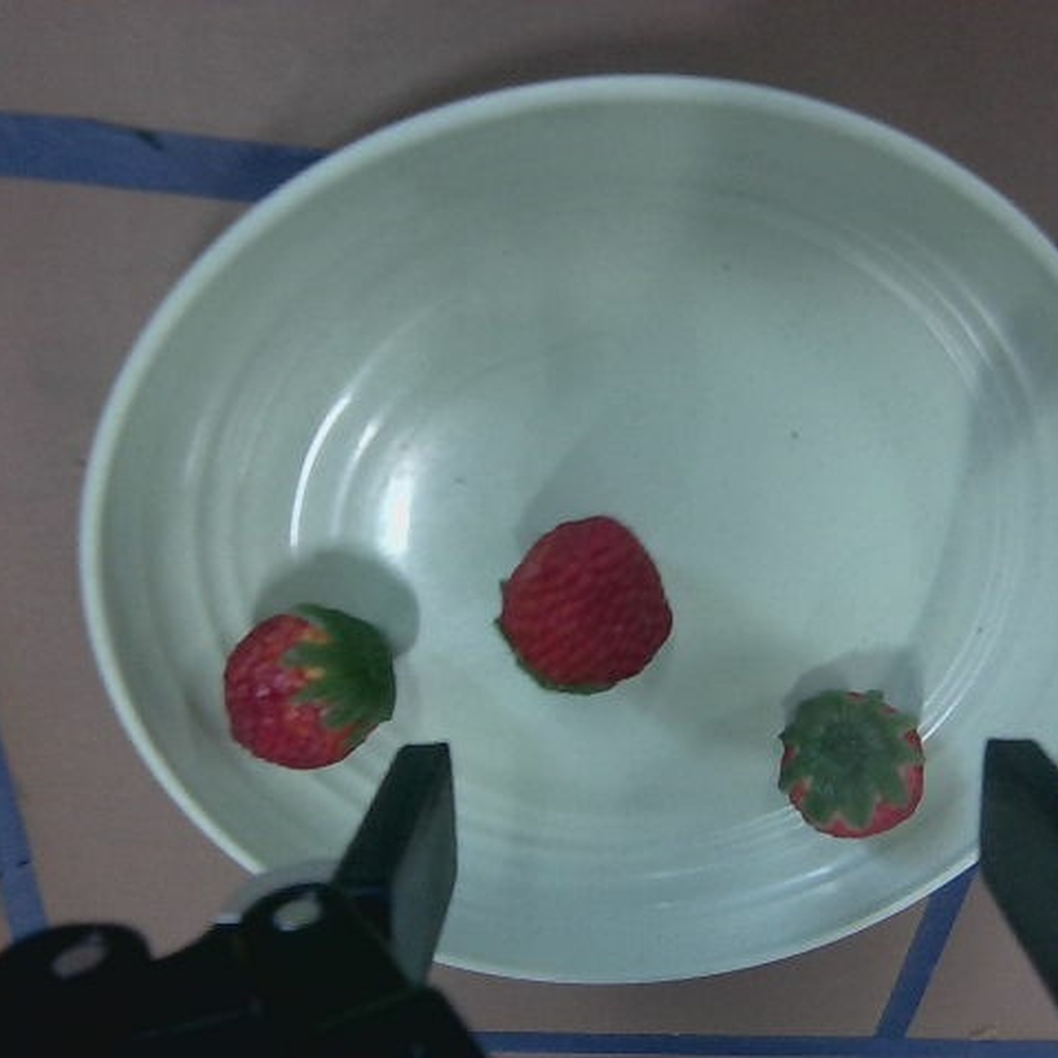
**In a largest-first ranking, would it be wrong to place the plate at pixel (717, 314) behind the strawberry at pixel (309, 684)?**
Yes.

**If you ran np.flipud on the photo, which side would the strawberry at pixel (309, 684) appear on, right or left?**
Left.

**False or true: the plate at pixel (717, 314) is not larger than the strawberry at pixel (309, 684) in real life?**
False.

